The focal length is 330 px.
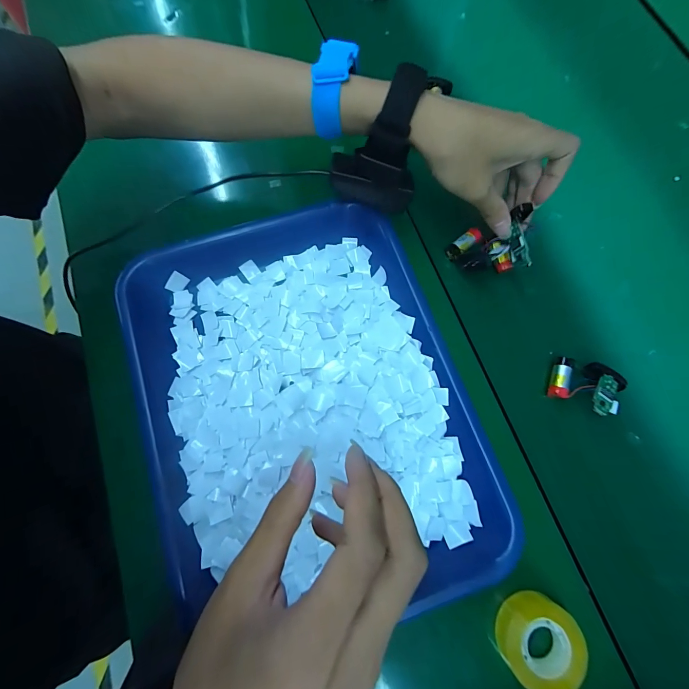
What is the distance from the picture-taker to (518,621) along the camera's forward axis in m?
0.25

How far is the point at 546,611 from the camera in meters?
0.25

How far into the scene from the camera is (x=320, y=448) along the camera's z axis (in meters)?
0.26

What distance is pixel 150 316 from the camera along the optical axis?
12.37 inches

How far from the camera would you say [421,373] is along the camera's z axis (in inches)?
11.08

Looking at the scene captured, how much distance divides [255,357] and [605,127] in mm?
476

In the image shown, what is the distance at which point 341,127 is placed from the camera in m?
0.26

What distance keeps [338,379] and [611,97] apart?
0.47 metres

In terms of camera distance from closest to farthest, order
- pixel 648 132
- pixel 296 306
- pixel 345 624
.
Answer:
pixel 345 624, pixel 296 306, pixel 648 132

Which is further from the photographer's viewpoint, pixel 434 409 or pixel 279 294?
pixel 279 294

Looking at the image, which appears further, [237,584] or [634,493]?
[634,493]

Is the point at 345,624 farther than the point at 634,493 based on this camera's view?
No

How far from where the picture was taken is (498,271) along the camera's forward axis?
1.078ft

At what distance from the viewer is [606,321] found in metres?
0.32

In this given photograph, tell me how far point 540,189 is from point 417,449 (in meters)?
0.24

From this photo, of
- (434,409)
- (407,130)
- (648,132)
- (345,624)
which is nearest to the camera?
(345,624)

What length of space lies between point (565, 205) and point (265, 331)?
0.34 meters

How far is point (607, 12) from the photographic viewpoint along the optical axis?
397mm

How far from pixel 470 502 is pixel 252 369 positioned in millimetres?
212

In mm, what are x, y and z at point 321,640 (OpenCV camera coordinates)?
(-8, 105, 118)

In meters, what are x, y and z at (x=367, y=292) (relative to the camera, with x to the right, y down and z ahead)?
(0.022, -0.049, 0.314)

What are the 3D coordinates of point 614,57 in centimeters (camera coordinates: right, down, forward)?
(31.9, -33.9, 39.2)

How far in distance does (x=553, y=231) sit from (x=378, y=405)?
263mm
